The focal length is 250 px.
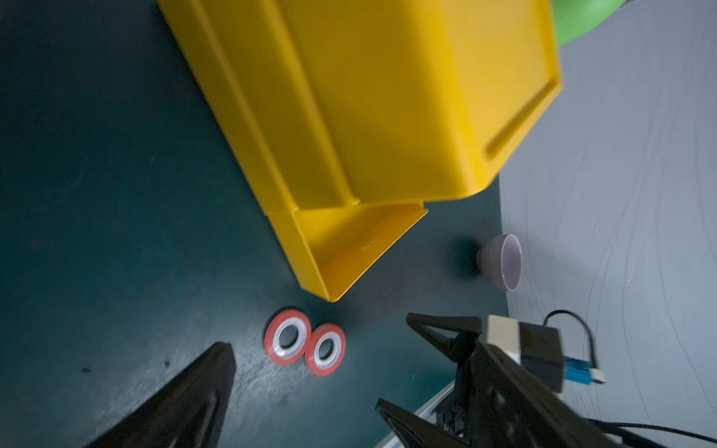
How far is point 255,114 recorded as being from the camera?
182mm

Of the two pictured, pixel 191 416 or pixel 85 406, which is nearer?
pixel 191 416

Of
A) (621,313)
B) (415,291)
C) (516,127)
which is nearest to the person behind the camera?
(516,127)

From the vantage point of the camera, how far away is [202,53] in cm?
19.1

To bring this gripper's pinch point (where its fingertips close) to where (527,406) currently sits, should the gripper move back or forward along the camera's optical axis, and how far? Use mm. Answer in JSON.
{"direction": "back", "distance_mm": 28}

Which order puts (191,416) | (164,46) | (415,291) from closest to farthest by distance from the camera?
1. (191,416)
2. (164,46)
3. (415,291)

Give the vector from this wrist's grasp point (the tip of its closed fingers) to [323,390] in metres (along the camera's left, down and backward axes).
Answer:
(0.038, 0.143, -0.204)

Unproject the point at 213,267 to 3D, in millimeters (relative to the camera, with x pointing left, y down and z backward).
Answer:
(131, 44, -233)

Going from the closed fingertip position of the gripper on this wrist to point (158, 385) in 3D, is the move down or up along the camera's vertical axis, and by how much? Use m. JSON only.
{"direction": "down", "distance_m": 0.079}

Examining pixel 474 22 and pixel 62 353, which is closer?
pixel 474 22

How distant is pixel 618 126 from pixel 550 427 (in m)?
0.736

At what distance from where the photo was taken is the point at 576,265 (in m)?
0.601

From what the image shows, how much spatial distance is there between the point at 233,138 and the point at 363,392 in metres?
0.332

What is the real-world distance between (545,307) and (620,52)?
22.17 inches

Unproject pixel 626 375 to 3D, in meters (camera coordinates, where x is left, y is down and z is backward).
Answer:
(-0.594, 0.324, -0.547)

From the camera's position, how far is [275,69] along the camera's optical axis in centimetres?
13.6

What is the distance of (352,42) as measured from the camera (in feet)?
0.329

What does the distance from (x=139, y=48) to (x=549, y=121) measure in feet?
2.579

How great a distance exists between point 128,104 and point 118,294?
0.140 m

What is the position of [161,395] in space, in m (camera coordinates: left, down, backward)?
(0.052, 0.045, -0.067)

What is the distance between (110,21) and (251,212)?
174mm

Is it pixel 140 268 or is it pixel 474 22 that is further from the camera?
pixel 140 268

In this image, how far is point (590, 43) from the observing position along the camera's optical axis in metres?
0.557

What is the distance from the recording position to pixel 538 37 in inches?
6.57

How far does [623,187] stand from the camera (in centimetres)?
53.3

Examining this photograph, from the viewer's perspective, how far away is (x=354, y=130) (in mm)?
121

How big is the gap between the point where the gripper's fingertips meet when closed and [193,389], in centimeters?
5.2
